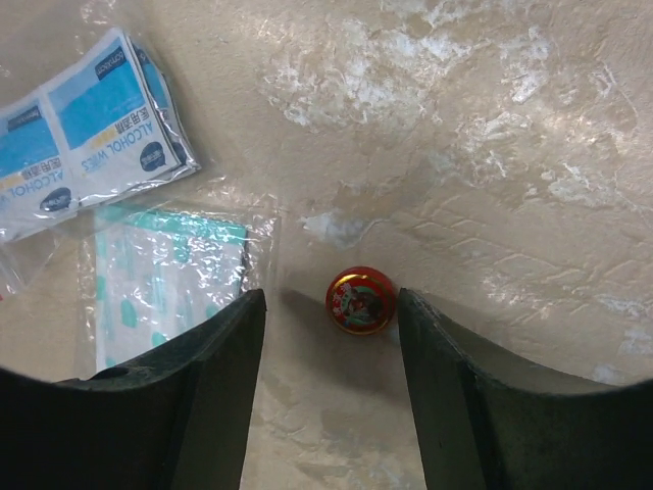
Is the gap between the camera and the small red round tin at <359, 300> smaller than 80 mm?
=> No
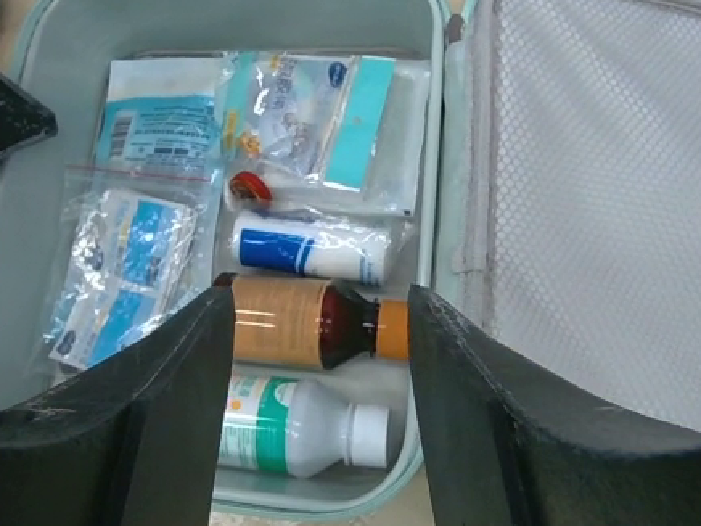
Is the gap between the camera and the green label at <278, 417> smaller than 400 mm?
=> Yes
